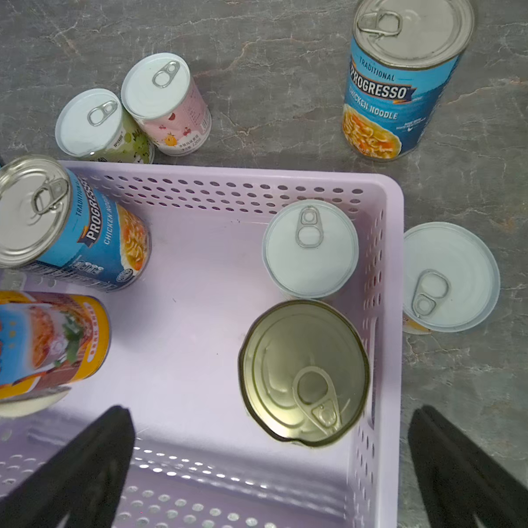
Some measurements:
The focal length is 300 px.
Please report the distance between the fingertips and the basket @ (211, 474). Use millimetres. approx. 210 mm
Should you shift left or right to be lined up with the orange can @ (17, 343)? left
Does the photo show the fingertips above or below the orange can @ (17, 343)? below
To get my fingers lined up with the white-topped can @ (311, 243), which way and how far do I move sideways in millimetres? right 33 mm
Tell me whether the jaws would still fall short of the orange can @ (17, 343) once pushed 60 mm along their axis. yes
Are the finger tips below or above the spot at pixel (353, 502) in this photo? above
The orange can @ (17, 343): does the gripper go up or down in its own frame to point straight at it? down
